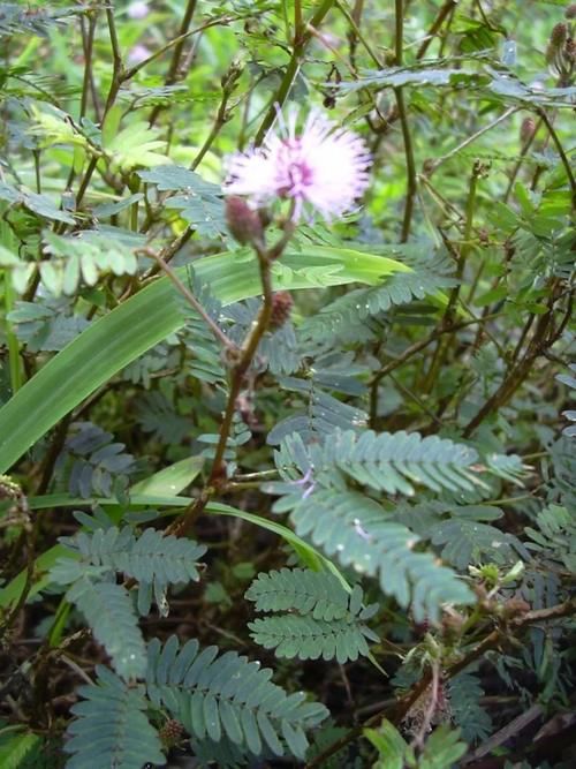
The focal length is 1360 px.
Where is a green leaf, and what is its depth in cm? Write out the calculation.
Position in the image: (169, 479)
Opposite edges: (130, 495), (203, 464)
Span in the image = √((203 - 130)² + (495 - 464)²) = 79 px
Real span ≈ 1.5 cm
Depth = focal length · real span / span in the image = 1360 · 1.5 / 79 = 25.8 cm
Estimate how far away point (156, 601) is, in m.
0.221
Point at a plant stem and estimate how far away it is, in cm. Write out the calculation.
Position in the image: (190, 299)
Opposite edges: (148, 248), (230, 348)
Span in the image = √((230 - 148)² + (348 - 248)²) = 129 px
Real span ≈ 1.8 cm
Depth = focal length · real span / span in the image = 1360 · 1.8 / 129 = 19.0 cm
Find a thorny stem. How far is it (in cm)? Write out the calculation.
Position in the image: (237, 377)
Opposite edges: (184, 534), (293, 206)
Span in the image = √((293 - 184)² + (534 - 206)²) = 346 px
Real span ≈ 4.8 cm
Depth = focal length · real span / span in the image = 1360 · 4.8 / 346 = 18.9 cm
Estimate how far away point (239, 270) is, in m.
0.245
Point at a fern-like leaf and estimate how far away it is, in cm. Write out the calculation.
Position in the image: (377, 549)
Opposite edges: (292, 496), (471, 602)
Span in the image = √((471 - 292)² + (602 - 496)²) = 208 px
Real span ≈ 2.8 cm
Depth = focal length · real span / span in the image = 1360 · 2.8 / 208 = 18.3 cm
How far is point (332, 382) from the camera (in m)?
0.254
